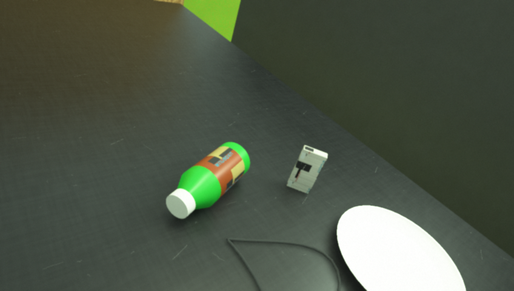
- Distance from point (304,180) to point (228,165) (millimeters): 124 mm
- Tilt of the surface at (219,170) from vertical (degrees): 67°
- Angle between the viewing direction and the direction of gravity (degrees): 56°
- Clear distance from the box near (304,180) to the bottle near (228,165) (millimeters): 64 mm
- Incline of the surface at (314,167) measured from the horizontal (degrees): 90°
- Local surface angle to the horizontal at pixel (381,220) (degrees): 29°
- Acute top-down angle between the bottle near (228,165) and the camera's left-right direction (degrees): 62°
